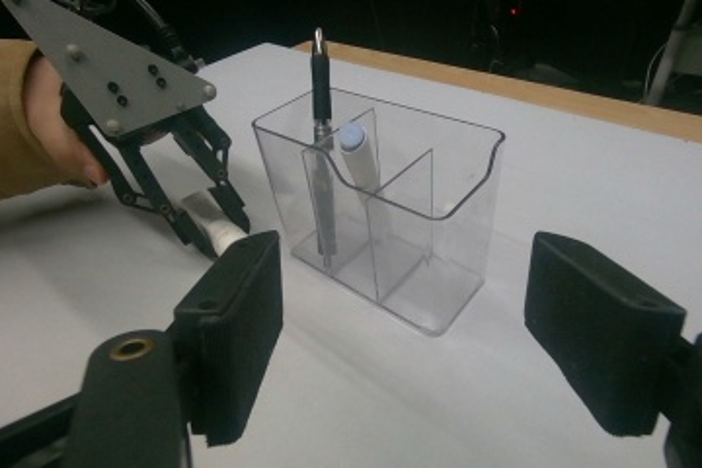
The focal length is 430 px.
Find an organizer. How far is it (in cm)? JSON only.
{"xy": [389, 221], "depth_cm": 20.4}
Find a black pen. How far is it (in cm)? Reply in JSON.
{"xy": [320, 61], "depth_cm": 25.5}
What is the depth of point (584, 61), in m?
1.748
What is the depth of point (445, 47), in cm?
160.4
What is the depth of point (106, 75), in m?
0.215
